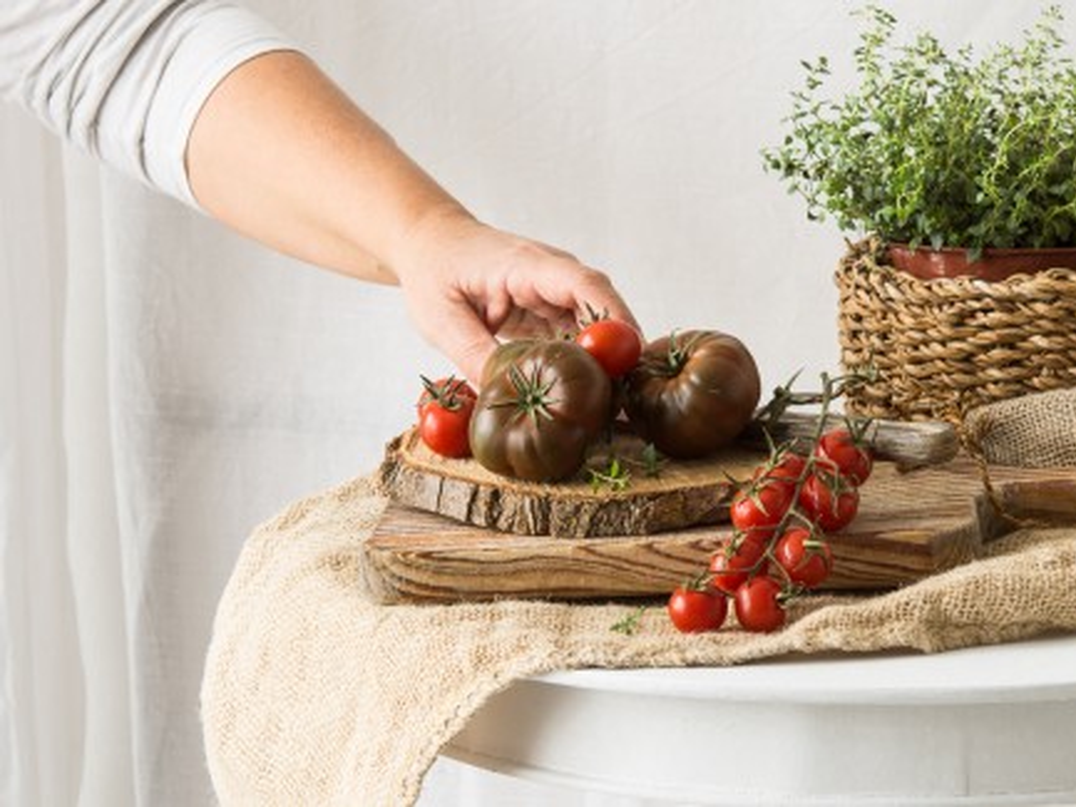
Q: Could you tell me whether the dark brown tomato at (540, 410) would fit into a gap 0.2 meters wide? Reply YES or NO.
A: YES.
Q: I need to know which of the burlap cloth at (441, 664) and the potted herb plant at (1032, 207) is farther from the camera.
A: The potted herb plant.
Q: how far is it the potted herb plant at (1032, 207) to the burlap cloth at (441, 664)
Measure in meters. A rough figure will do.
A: About 0.5 meters.
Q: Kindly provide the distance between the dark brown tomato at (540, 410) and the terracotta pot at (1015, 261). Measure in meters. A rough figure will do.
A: About 0.4 meters.
